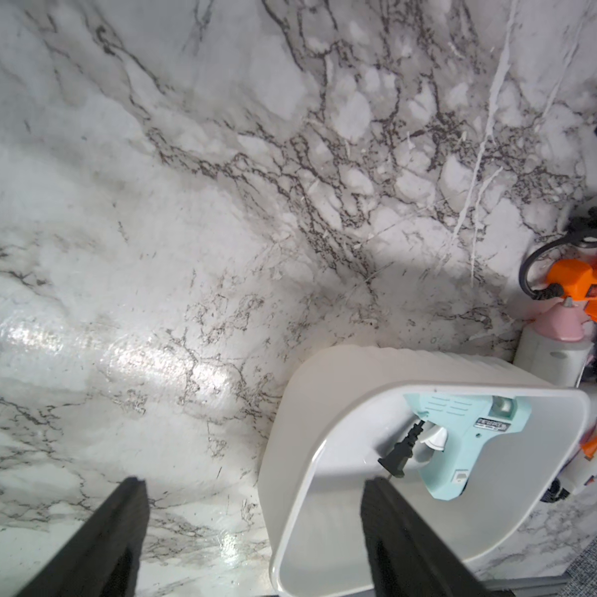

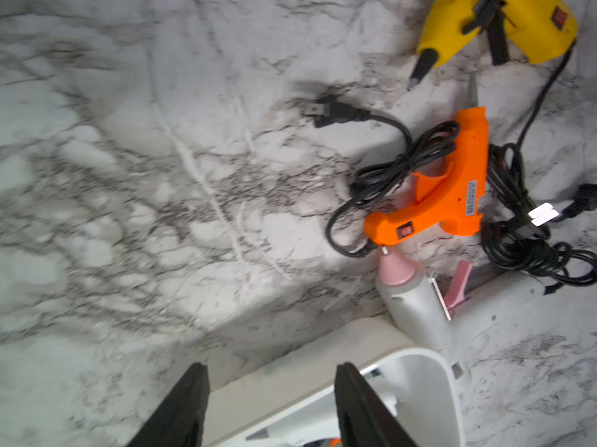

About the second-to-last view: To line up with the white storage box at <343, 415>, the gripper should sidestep right.
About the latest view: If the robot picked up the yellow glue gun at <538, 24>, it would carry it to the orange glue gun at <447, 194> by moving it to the left in the frame.
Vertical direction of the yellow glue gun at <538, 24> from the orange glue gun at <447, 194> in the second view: up
